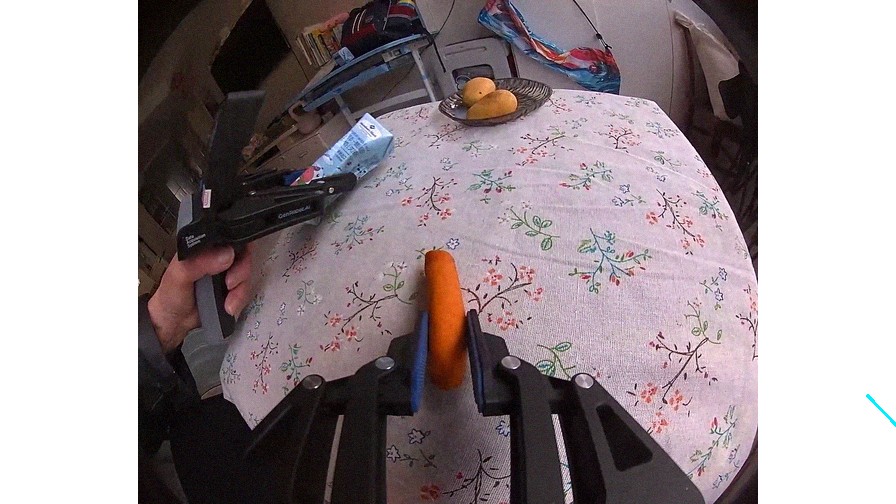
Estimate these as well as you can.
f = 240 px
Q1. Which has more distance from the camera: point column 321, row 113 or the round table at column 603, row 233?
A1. Point column 321, row 113 is deeper.

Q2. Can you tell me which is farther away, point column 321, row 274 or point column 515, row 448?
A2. Point column 321, row 274.

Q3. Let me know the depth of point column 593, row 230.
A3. 132mm.

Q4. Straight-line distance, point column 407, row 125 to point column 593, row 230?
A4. I'd say 298mm.

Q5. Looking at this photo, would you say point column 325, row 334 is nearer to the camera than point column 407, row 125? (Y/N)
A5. Y

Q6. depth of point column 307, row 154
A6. The depth is 1340mm.

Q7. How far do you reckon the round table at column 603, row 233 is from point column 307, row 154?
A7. Around 1775mm, point to point.

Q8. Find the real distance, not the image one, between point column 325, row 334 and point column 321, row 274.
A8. My estimate is 59mm.

